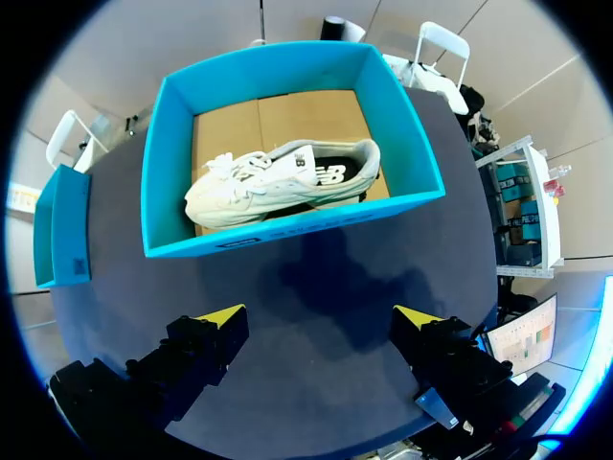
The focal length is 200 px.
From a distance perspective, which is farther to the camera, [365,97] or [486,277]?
[486,277]

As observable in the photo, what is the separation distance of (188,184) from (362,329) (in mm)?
405

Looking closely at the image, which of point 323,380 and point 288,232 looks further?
point 323,380

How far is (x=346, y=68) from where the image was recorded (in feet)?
0.947

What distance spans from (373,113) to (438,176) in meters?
0.193

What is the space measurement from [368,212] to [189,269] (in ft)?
1.013

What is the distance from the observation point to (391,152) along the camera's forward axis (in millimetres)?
308

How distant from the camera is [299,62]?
25.8 cm

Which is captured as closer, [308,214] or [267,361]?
[308,214]

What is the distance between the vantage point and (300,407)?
0.301 meters

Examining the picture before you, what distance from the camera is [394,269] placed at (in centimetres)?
34.6

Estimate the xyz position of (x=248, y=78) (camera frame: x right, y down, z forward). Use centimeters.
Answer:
(-12.9, -28.5, 26.5)

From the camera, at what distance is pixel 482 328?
0.368 meters

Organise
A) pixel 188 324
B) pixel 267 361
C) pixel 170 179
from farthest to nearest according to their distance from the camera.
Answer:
1. pixel 267 361
2. pixel 170 179
3. pixel 188 324

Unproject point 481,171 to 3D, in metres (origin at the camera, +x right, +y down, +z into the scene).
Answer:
(1.139, -0.457, 1.033)

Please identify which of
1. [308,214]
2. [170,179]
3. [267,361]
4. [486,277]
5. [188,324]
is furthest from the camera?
[486,277]

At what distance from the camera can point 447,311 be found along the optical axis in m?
0.355

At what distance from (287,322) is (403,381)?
298 millimetres

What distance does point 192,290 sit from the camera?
298mm

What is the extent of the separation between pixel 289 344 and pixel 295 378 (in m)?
0.077

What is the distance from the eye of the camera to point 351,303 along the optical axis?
0.331 m

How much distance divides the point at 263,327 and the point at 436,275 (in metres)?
0.344

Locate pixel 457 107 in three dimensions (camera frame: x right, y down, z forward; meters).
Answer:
(0.858, -0.800, 0.850)
